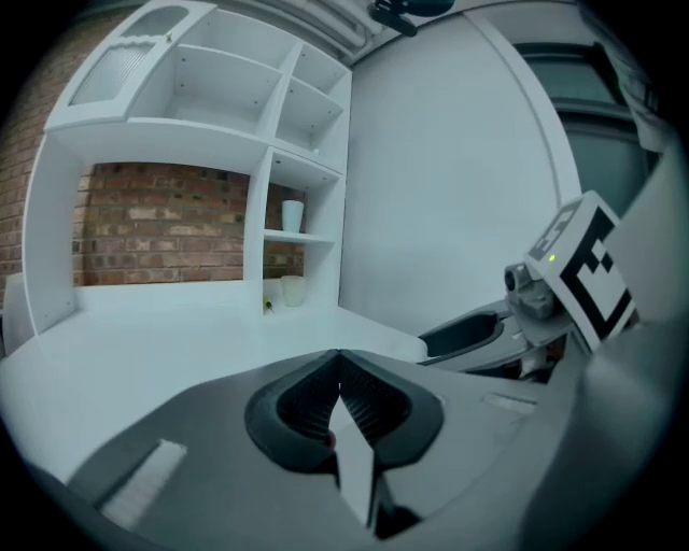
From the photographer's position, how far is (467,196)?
0.550 m

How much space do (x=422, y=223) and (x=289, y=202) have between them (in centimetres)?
58.9

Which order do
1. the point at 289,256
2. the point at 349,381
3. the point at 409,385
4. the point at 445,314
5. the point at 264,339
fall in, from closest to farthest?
the point at 409,385 → the point at 349,381 → the point at 264,339 → the point at 445,314 → the point at 289,256

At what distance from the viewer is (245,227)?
52.9 cm

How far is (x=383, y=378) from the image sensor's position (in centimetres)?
6.9

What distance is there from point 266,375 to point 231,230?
0.714 meters

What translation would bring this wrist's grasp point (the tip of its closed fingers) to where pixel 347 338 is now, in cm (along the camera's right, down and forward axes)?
(0.5, 10.9, 28.1)

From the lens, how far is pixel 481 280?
1.783 ft

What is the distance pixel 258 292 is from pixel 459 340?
44.8 cm

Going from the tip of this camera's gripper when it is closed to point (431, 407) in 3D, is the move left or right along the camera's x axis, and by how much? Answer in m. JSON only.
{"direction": "right", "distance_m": 0.024}

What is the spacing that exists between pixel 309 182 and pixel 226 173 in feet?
1.183

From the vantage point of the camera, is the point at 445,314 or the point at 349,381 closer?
the point at 349,381

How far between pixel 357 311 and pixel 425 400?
966 millimetres

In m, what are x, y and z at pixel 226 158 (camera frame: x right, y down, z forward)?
(-0.378, -0.379, 0.397)

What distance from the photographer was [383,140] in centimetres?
78.4

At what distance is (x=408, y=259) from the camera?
761 mm

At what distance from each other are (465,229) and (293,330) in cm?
74.9

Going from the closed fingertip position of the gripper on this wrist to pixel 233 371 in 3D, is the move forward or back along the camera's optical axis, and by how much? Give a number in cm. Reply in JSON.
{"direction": "forward", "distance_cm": 11.5}

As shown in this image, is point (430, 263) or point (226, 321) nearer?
point (226, 321)

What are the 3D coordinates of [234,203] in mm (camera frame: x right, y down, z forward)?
(-454, -297, 579)

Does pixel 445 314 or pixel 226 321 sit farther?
pixel 445 314

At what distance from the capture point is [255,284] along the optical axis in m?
0.416

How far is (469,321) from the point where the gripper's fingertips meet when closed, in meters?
0.126

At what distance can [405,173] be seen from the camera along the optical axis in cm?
72.8

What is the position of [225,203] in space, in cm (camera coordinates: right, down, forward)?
(-48.1, -29.1, 55.5)

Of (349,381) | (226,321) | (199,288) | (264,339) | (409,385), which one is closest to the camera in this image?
(409,385)

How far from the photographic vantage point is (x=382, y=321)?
0.876 meters
